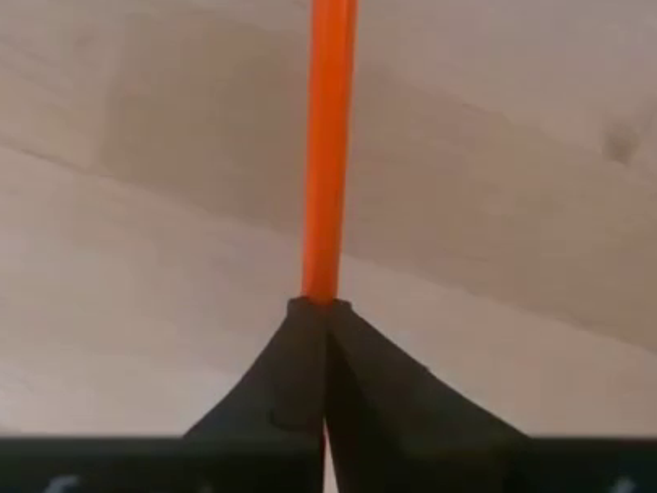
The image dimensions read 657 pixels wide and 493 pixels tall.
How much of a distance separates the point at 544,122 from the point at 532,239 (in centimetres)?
3.2

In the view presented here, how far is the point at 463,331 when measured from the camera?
163 millimetres

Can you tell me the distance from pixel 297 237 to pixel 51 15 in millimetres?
82

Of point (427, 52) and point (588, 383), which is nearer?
point (427, 52)

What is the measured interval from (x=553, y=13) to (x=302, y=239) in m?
0.082

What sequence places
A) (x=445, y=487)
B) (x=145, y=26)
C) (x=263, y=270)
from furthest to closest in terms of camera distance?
(x=263, y=270) > (x=145, y=26) > (x=445, y=487)

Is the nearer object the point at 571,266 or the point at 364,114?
the point at 364,114

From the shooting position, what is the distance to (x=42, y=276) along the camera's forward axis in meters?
0.145

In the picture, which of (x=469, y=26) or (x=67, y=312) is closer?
(x=469, y=26)

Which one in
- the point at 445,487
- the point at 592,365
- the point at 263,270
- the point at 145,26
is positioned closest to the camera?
the point at 445,487

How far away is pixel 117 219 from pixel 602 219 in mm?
132

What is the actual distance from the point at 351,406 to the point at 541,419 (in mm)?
122

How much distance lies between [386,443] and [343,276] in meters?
0.087

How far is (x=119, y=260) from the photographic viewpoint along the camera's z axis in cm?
14.5

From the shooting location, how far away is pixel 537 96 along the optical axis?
0.441ft

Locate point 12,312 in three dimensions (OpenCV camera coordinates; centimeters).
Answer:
(-9.4, 2.0, 14.9)

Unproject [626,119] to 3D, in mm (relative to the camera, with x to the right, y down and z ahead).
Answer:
(74, -32, 138)

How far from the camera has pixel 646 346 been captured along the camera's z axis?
6.64 inches

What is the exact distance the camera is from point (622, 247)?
0.505 ft

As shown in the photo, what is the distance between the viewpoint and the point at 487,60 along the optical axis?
0.426ft

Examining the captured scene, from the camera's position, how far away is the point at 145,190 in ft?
0.450

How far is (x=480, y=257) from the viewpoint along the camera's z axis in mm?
152

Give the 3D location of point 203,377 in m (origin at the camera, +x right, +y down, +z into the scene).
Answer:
(-0.039, 0.041, 0.164)
